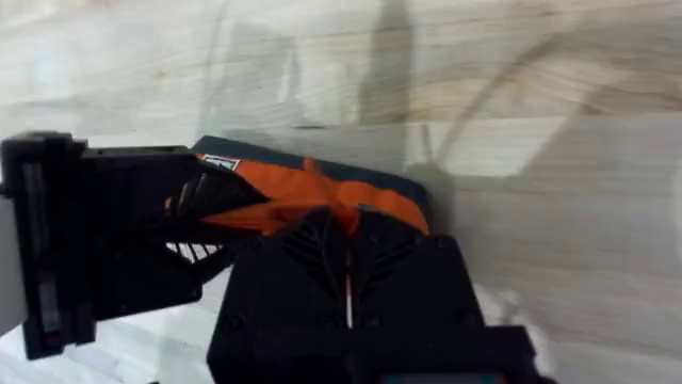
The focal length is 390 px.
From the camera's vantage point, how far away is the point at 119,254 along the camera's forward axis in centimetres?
19.4

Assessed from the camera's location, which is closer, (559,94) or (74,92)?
(559,94)

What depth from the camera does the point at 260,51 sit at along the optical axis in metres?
0.315

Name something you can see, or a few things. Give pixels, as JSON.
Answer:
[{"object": "orange fabric", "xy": [309, 192]}]

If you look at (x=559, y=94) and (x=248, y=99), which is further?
(x=248, y=99)

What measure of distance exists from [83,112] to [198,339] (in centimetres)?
28.8

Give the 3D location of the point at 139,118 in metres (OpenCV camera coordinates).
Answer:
(-0.213, -0.070, 0.401)

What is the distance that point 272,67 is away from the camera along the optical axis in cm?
31.2

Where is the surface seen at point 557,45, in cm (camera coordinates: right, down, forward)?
(11.9, -7.9, 21.8)

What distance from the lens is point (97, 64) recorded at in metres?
0.419

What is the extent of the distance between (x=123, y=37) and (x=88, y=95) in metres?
0.091

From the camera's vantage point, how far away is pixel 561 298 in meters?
0.239

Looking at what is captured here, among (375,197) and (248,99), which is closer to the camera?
(375,197)

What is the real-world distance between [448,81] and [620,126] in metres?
0.098

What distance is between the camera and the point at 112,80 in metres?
0.412

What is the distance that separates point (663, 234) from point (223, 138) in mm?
322

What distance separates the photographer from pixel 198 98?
14.04 inches

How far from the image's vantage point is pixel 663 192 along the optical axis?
206 millimetres
